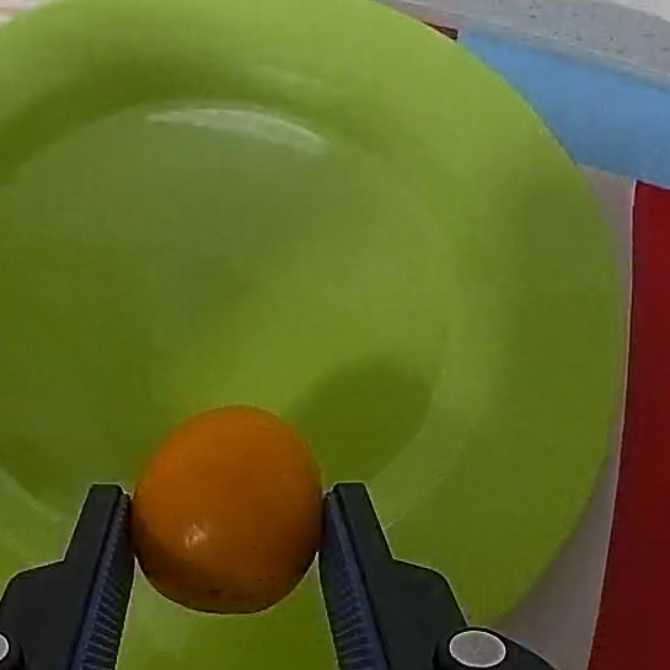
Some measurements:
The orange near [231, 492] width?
2.9 centimeters.

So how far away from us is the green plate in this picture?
20.9 centimeters.

